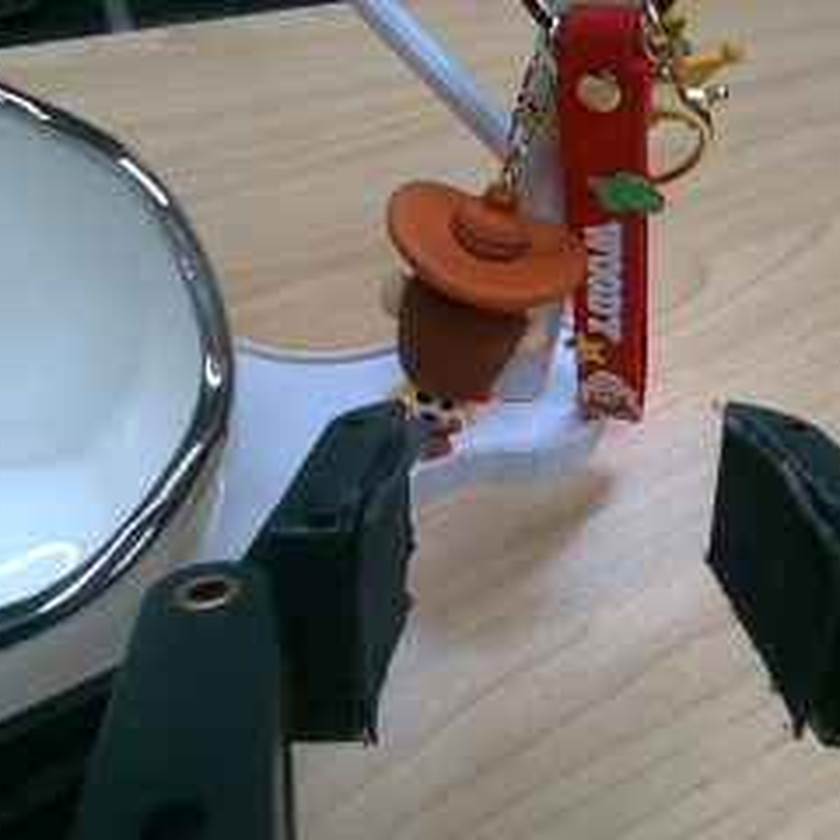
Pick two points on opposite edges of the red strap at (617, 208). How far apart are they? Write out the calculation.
True size: about 1.9 cm
Opposite edges: (568, 212), (659, 206)
Size in the image = sqrt((659 - 568)^2 + (212 - 206)^2) = 91 px
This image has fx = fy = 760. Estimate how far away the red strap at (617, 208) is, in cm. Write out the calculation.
Distance from the camera = focal length * true size / size in the image = 760 * 1.9 / 91 = 15.9 cm
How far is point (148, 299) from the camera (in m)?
0.16
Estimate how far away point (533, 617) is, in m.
0.19
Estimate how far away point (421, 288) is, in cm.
15.4
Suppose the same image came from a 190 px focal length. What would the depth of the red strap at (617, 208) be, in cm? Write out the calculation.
Distance from the camera = focal length * true size / size in the image = 190 * 1.9 / 91 = 4.0 cm
